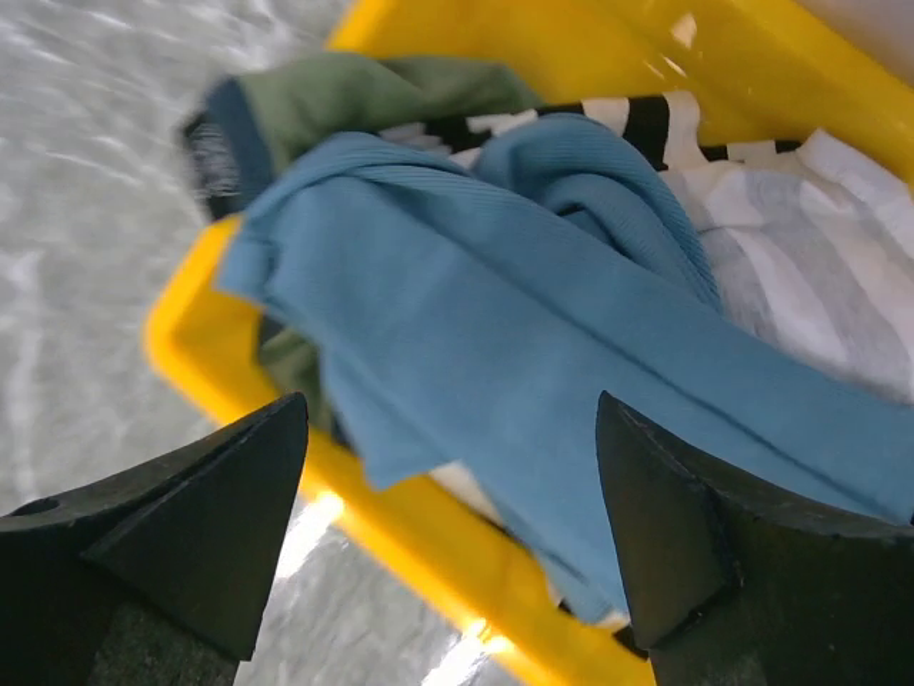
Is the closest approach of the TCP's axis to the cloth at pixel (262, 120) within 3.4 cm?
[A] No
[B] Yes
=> A
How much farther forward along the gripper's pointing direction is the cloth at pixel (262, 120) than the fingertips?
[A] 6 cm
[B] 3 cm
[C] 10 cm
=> C
